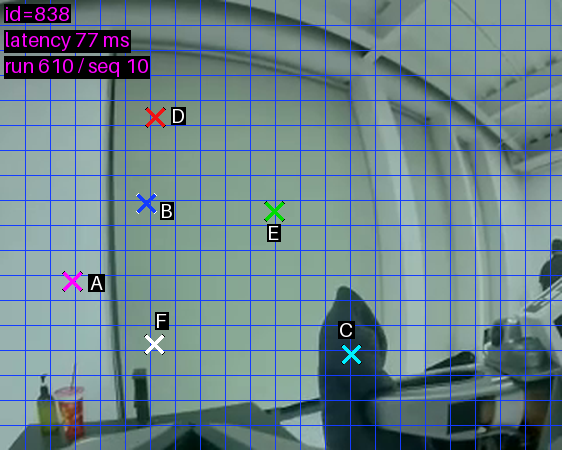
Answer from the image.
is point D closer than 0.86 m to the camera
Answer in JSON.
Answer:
{"answer": false}
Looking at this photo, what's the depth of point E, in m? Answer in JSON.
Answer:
{"answer_m": 1.370}
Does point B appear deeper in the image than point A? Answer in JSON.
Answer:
{"answer": true}
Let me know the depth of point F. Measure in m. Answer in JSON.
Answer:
{"answer_m": 0.930}
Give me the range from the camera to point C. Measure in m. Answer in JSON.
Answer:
{"answer_m": 0.173}
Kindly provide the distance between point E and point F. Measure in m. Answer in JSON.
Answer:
{"answer_m": 0.855}
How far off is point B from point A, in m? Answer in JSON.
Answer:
{"answer_m": 0.488}
